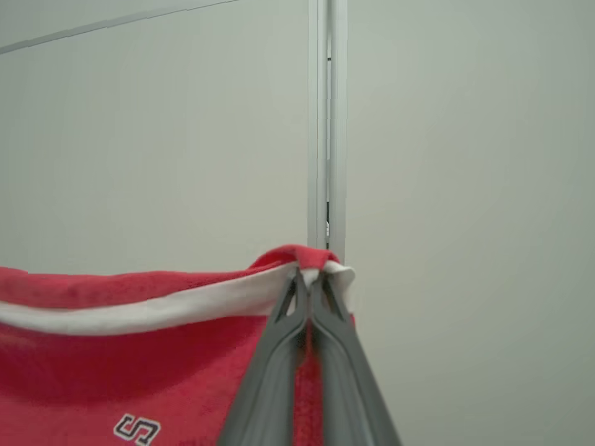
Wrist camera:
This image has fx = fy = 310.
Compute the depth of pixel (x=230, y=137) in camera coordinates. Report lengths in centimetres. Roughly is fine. approximately 53 cm
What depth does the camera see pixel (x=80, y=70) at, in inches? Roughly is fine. approximately 23 in
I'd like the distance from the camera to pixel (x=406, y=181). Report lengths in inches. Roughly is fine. approximately 19 in
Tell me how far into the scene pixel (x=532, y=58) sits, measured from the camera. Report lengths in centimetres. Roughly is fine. approximately 44 cm
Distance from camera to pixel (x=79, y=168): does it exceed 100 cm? no
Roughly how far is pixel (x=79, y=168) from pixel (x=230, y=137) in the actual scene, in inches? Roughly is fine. approximately 13 in
